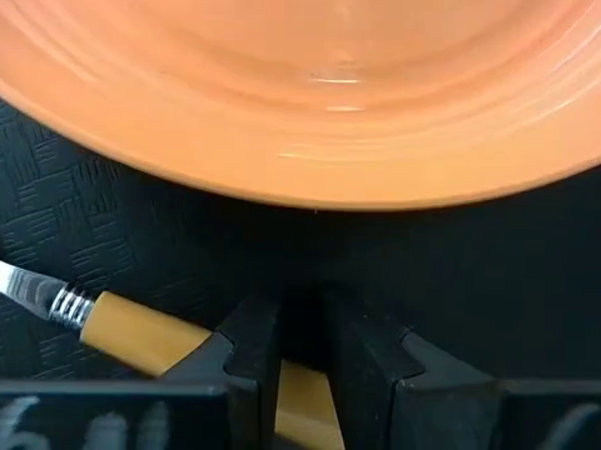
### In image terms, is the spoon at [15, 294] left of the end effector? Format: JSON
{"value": true}

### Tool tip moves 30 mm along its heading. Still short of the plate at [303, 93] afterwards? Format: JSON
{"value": false}

